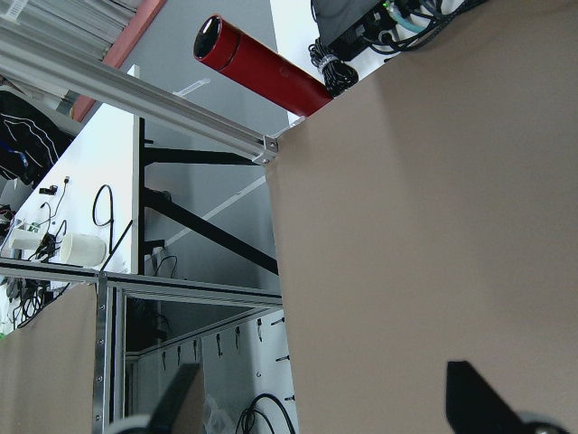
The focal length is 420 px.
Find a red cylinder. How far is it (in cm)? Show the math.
Position in the image: (262, 64)
Edges: (198, 31), (317, 109)
Apparent size = √((317 − 198)² + (109 − 31)²) = 142 px
Actual size ≈ 21.2 cm
Depth = focal length × actual size / apparent size = 420 × 21.2 / 142 = 62.7 cm
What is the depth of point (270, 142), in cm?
69.6
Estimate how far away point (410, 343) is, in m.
0.482
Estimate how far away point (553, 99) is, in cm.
40.7
